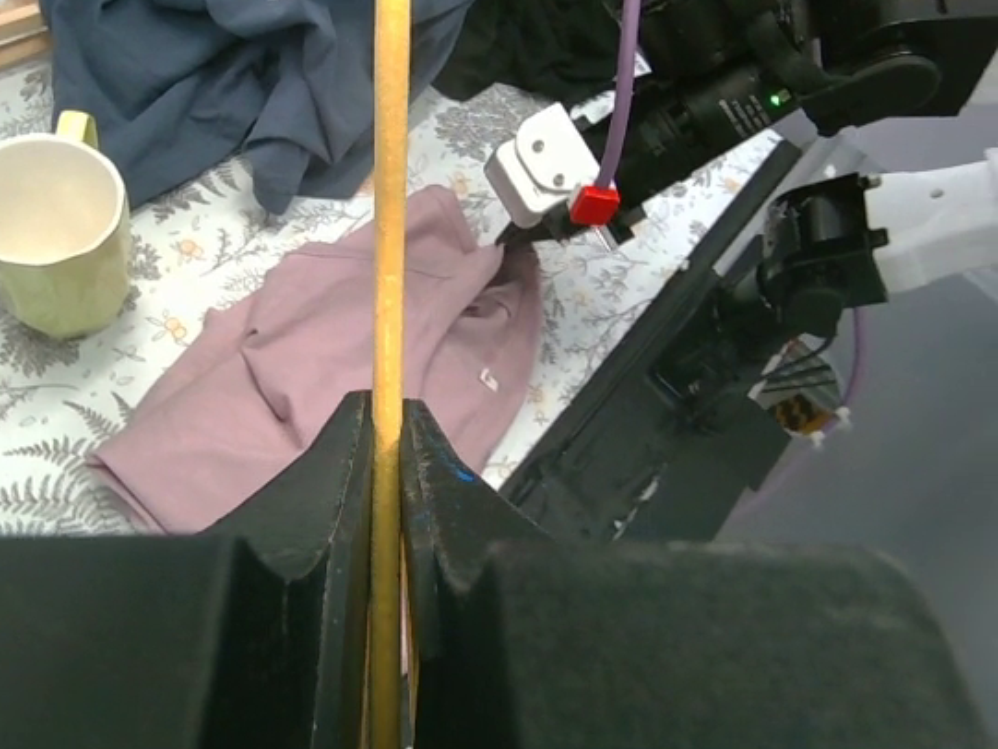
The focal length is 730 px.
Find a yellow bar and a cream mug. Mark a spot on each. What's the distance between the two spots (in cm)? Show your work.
Yellow bar: at (397, 6), depth: about 12.1 cm
Cream mug: at (41, 203), depth: about 39.6 cm
Offset across the image: about 19.5 cm
Depth offset = 39.6 - 12.1 = 27.5 cm
Distance = sqrt(offset across the image^2 + depth offset^2) = sqrt(19.5^2 + 27.5^2) = 33.7 cm
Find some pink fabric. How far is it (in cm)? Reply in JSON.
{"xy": [253, 392], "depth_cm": 43.1}
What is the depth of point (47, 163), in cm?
39.3
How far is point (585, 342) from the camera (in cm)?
55.1
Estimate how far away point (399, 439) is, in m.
0.118
